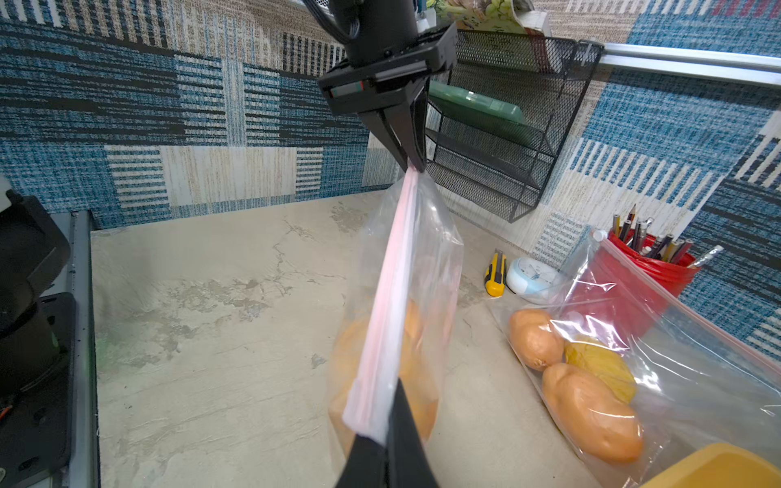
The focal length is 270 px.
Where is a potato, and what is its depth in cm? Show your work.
Position in the image: (600, 422)
Edge pixels: (569, 437), (612, 391)
Apparent size = √((612 − 569)² + (437 − 391)²) = 63 px
Actual size ≈ 6.0 cm
Distance from the camera = focal length × actual size ÷ apparent size = 270 × 6.0 ÷ 63 = 25.7 cm
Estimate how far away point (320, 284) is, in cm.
42.3
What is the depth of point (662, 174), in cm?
48.1
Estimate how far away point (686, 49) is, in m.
0.415
